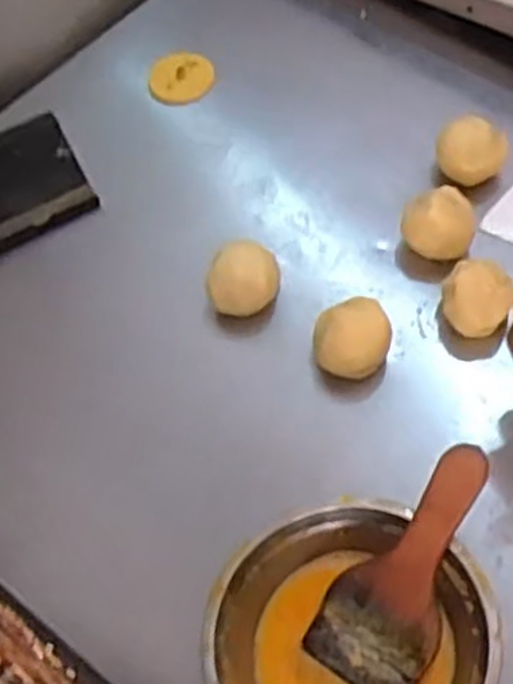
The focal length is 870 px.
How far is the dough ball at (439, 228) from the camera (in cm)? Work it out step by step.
Edge pixels: (400, 223), (477, 223)
Actual size ≈ 6.0 cm
Size in pixels = 477 - 400 = 77 px
Distance from the camera = focal length * actual size / size in pixels = 870 * 6.0 / 77 = 67.8 cm
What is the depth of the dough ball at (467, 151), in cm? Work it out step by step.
Edge pixels: (435, 150), (508, 150)
Actual size ≈ 6.1 cm
Size in pixels = 508 - 435 = 73 px
Distance from the camera = focal length * actual size / size in pixels = 870 * 6.1 / 73 = 72.7 cm
